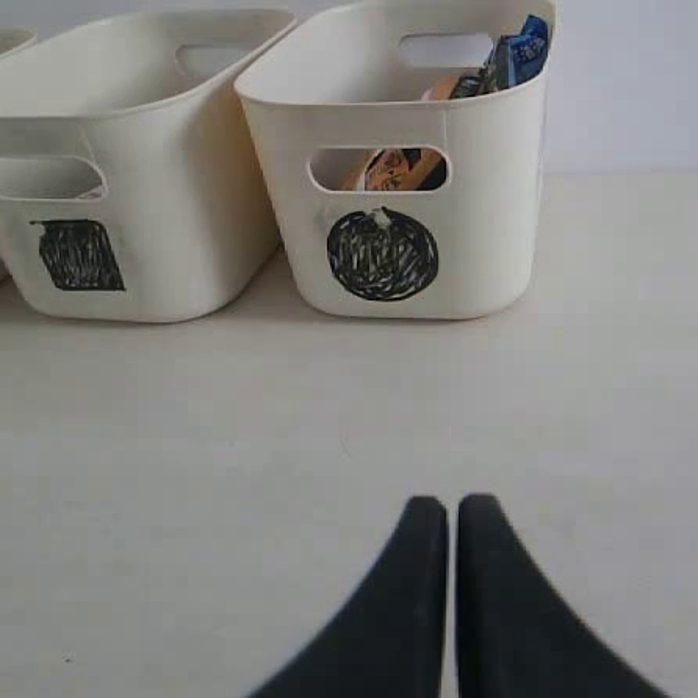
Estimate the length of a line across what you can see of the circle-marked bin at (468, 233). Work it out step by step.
True span: about 16.2 cm
Opposite edges: (262, 159), (542, 159)
Span in the image = 542 - 262 = 280 px
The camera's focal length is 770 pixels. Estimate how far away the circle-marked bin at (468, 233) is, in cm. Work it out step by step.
Distance from the camera = focal length * true span / span in the image = 770 * 16.2 / 280 = 44.5 cm
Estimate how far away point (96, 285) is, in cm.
49.3
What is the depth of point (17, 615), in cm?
32.7
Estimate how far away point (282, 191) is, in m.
0.447
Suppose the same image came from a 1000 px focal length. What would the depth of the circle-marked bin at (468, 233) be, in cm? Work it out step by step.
Distance from the camera = focal length * true span / span in the image = 1000 * 16.2 / 280 = 57.9 cm
